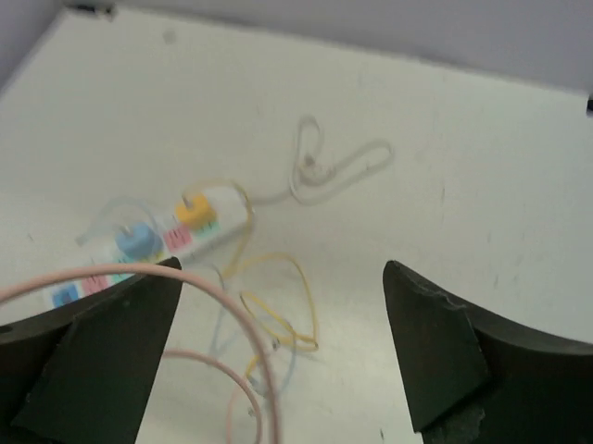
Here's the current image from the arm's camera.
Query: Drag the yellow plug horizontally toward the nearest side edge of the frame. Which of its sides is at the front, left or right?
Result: Left
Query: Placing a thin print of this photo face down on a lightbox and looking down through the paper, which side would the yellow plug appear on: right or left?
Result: Right
